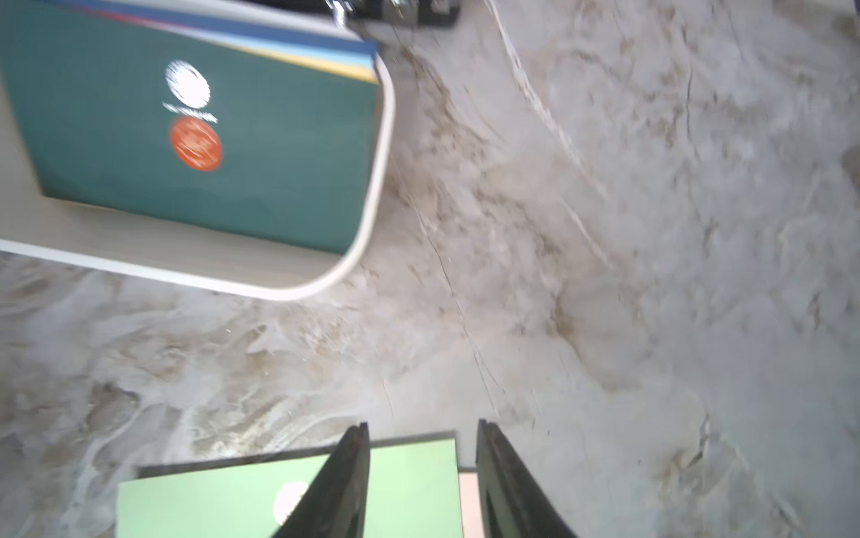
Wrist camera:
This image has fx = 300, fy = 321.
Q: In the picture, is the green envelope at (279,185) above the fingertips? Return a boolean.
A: True
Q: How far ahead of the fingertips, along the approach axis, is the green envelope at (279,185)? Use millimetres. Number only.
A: 138
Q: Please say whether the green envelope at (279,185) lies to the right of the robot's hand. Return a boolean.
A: False
